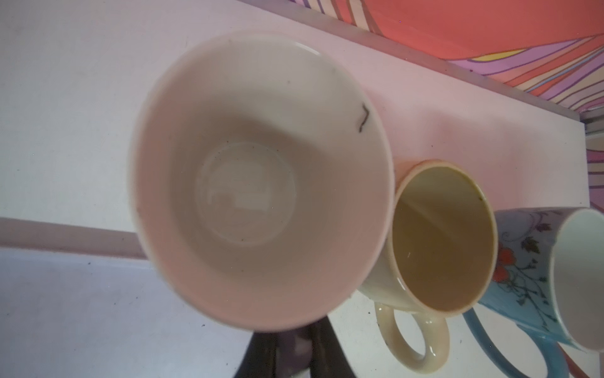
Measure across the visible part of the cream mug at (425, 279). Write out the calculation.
Physical size ≈ 13.5 cm
Edges: (396, 359), (466, 174)
Size in pixels = √((466 − 396)² + (359 − 174)²) = 198 px
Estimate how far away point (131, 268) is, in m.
0.15
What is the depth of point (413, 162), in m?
0.13
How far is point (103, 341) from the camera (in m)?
0.15
